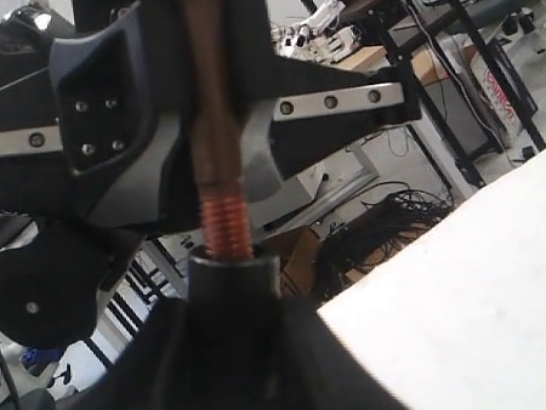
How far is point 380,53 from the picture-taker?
174.2 cm

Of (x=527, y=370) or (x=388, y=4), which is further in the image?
(x=388, y=4)

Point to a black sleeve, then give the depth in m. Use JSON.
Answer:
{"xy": [233, 383], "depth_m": 0.107}

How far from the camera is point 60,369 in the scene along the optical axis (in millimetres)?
2729

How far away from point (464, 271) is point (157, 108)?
55.8cm

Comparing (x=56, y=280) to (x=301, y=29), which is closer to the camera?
(x=56, y=280)

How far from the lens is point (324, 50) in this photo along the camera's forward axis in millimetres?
1947

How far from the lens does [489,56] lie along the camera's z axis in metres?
2.07

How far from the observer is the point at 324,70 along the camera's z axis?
7.33 inches

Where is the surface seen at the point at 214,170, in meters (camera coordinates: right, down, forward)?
(-0.010, -0.006, 0.102)

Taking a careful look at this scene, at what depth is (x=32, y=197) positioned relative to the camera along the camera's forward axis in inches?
6.53

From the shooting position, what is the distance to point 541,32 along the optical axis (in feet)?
9.50

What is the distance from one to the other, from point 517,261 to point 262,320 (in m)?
0.52

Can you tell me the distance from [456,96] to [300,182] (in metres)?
0.99

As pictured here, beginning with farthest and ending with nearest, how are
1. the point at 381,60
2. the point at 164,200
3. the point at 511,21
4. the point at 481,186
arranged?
the point at 511,21 > the point at 481,186 > the point at 381,60 > the point at 164,200

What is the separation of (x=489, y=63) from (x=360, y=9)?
518 mm

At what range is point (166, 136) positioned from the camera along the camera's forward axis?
113 mm

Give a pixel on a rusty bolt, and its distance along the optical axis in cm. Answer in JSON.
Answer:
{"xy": [204, 92], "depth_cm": 10.0}

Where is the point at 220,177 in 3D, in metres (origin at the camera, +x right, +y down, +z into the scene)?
(-0.009, -0.005, 0.103)
